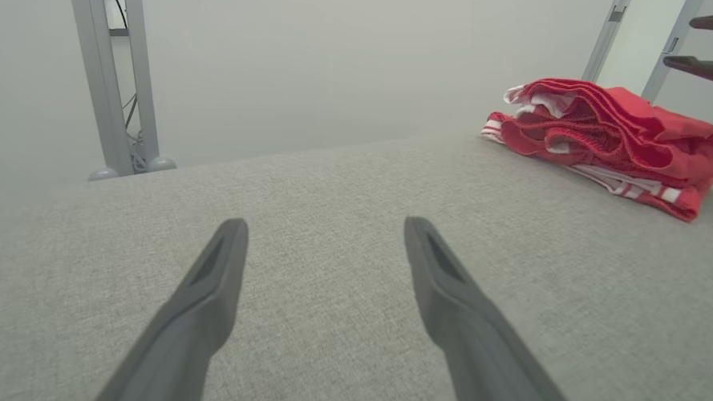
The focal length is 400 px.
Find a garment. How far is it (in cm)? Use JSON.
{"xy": [655, 154], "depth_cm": 29.8}
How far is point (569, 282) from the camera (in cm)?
21.6
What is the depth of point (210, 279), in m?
0.080
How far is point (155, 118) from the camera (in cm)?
54.8
